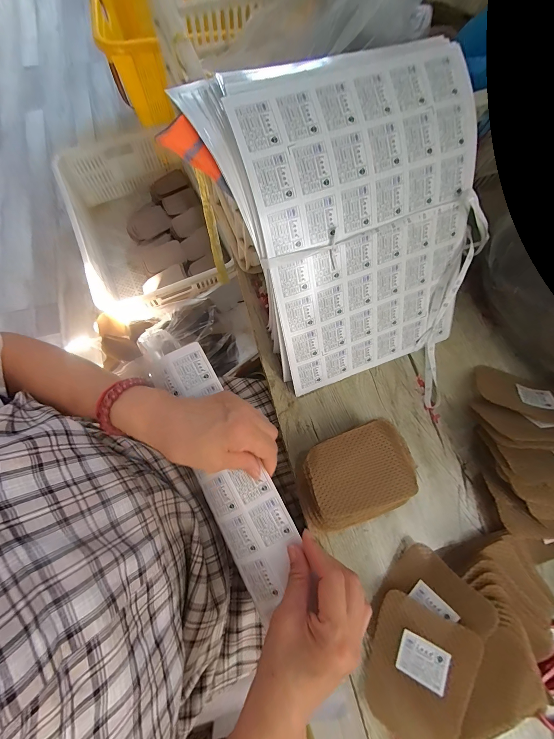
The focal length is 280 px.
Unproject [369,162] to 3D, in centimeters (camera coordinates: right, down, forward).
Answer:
(9.2, -20.7, 29.5)

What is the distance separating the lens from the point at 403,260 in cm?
35.6

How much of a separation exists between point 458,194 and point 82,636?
506 millimetres

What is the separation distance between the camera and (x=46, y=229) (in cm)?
123.4

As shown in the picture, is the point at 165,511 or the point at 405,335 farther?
the point at 405,335

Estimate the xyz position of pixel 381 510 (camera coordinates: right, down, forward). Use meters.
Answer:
(0.124, 0.170, 0.338)

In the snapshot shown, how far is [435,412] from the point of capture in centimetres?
41.5

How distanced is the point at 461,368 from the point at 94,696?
50.8 centimetres

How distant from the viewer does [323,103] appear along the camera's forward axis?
27.9 cm

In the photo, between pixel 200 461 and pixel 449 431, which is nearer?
pixel 200 461

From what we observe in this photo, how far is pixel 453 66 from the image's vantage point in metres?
0.31

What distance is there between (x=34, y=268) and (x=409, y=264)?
1442 mm

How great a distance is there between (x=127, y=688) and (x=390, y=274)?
43.3 centimetres

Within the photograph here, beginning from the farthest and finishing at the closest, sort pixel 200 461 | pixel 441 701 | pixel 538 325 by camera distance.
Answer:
pixel 538 325
pixel 441 701
pixel 200 461

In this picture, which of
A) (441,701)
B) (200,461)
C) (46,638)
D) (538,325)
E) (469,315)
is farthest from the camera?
(469,315)

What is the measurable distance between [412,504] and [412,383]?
0.547ft

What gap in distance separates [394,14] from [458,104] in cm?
14.4

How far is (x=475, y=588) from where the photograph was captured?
323 millimetres

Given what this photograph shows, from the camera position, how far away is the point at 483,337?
0.46 metres

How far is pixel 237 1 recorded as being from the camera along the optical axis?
19.25 inches

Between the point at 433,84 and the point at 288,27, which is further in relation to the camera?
the point at 288,27

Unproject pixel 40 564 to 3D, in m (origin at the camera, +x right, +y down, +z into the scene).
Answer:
(-0.131, 0.109, 0.149)

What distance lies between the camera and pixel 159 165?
45.69 inches
